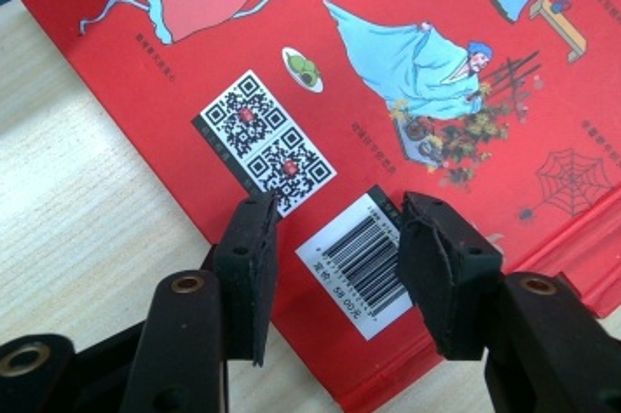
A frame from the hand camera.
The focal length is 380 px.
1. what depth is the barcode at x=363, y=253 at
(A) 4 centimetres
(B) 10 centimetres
B
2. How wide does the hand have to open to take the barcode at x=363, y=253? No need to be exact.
2 centimetres.
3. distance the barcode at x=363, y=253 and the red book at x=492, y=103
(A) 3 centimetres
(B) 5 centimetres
B
